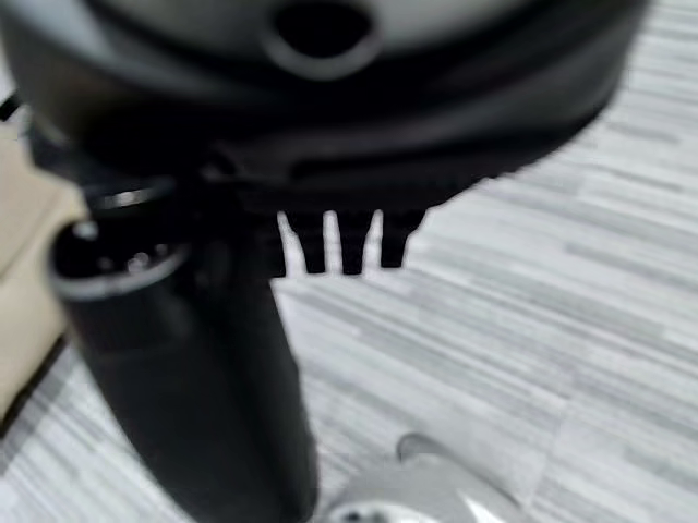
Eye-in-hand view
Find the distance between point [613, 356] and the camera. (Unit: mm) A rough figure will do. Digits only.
526
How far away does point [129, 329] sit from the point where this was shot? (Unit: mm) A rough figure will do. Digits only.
61
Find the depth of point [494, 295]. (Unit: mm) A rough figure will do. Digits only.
601
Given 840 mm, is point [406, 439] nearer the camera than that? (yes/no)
yes
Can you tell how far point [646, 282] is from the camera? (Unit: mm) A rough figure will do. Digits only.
556
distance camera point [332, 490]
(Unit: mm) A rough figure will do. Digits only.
535
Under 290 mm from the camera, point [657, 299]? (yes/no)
no
